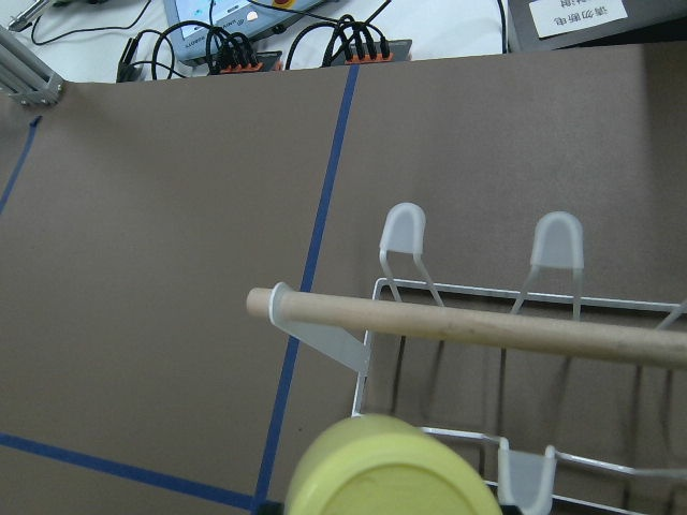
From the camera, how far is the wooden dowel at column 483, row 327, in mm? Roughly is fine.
188

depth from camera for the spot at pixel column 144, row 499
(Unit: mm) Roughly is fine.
389

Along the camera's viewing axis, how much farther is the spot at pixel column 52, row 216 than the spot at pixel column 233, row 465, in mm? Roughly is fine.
160

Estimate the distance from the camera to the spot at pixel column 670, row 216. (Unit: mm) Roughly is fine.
353

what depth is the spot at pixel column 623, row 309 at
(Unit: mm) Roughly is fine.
337

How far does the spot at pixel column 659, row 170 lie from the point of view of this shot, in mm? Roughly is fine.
367

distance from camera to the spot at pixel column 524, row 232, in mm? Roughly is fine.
379

